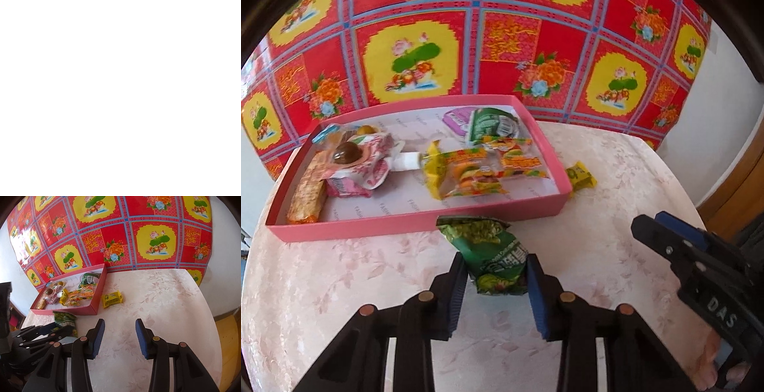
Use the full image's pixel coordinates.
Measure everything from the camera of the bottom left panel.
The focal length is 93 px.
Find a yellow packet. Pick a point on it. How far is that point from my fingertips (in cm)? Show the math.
Where the fingertips would meet: at (121, 322), depth ≈ 12.9 cm
Yellow packet: at (112, 298), depth ≈ 18.9 cm
Ahead = object depth − fingertip depth = 18.9 − 12.9 = 6.0 cm
Right of the fingertips ≈ -1.8 cm
Down from the fingertips ≈ -3.3 cm
Straight-line distance = √(ahead² + right² + down²) = √(6.0² + (-1.8)² + (-3.3)²) = 7.1 cm
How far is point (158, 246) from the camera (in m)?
0.215
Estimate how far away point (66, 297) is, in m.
0.215
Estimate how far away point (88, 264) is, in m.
0.284
